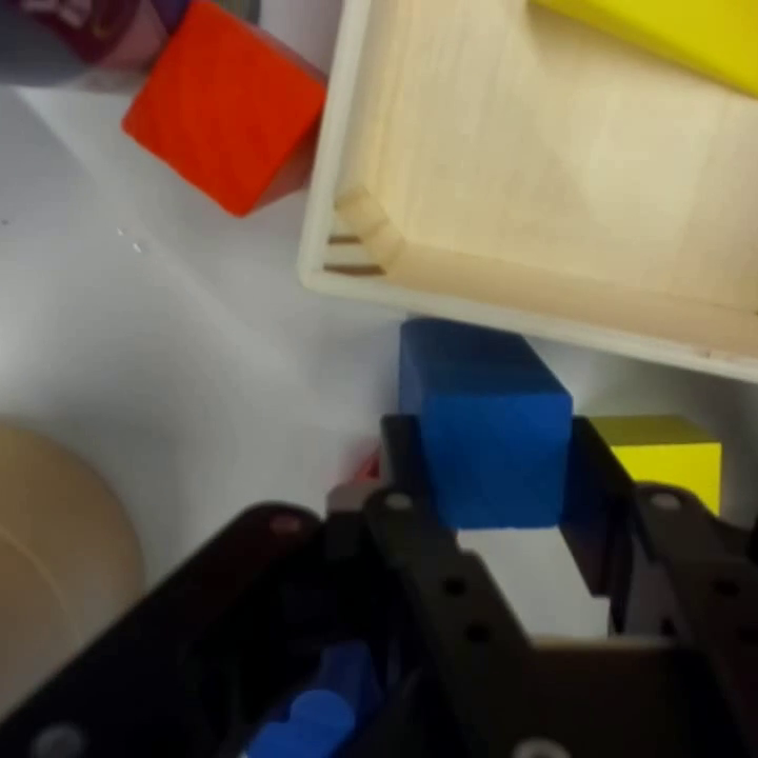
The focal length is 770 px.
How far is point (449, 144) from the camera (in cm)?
18.8
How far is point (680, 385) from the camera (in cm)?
20.5
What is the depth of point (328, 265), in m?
0.14
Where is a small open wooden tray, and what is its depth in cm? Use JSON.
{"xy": [611, 339], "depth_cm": 14.4}
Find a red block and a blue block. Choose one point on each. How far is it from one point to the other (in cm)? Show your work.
Red block: pixel (227, 105), depth ≈ 13.7 cm
Blue block: pixel (497, 475), depth ≈ 15.3 cm
Difference across the image ≈ 8.5 cm
Depth difference = 15.3 − 13.7 = 1.6 cm
Total distance = √(difference across the image² + depth difference²) = √(8.5² + 1.6²) = 8.6 cm
